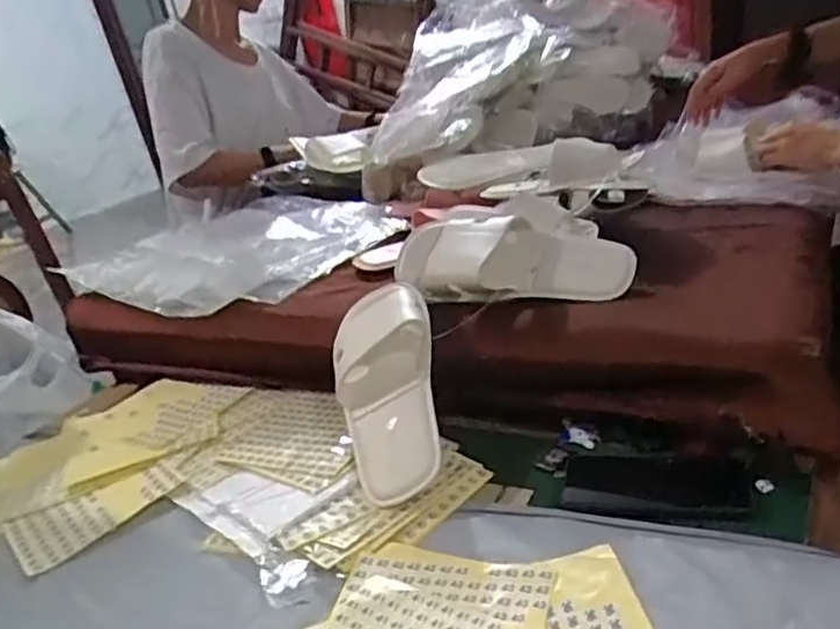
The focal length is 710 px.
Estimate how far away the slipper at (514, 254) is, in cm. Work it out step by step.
Opposite edges: (398, 259), (637, 259)
Actual size across the line of sight: about 27.9 cm
Apparent size = 637 - 398 = 239 px
Depth = focal length * actual size / apparent size = 710 * 27.9 / 239 = 82.9 cm
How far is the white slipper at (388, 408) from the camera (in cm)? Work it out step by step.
Opposite edges: (376, 288), (395, 505)
Actual size across the line of sight: about 22.6 cm
Apparent size = sqrt((395 - 376)^2 + (505 - 288)^2) = 218 px
Depth = focal length * actual size / apparent size = 710 * 22.6 / 218 = 73.6 cm
